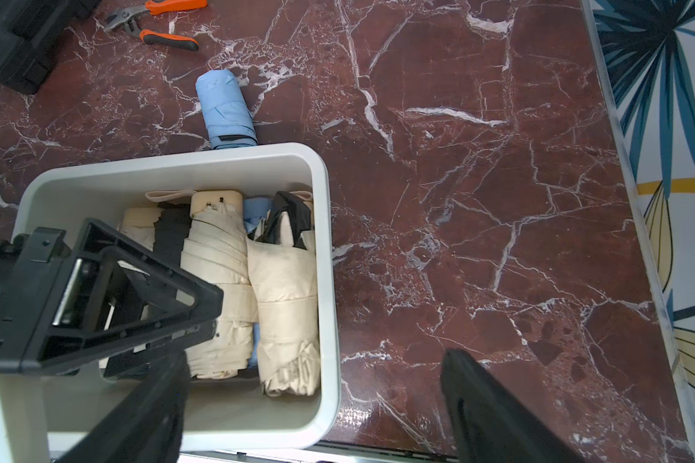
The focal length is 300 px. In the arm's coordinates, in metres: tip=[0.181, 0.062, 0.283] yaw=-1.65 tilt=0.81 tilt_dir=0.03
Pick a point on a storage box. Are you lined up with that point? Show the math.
Storage box: at (232, 418)
Where the gripper would land if lowered straight down: (337, 333)
Error right in the picture ≈ -0.083 m
Error up in the picture ≈ -0.060 m
Picture right, in the arm's axes = (cos(yaw), sin(yaw)) = (cos(-1.65), sin(-1.65)) = (-0.079, -0.997)
Picture up, in the arm's axes = (-sin(yaw), cos(yaw)) = (0.997, -0.079)
Move = error right × picture right + error up × picture up = -0.083 × (-0.079, -0.997) + (-0.060) × (0.997, -0.079) = (-0.053, 0.087) m
Target = tip + move = (0.181, 0.062) + (-0.053, 0.087) = (0.128, 0.149) m
Length of the move = √((-0.053)² + 0.087²) = 0.102 m
Lined up (within 0.02 m)? 0.102 ≥ 0.02, so no
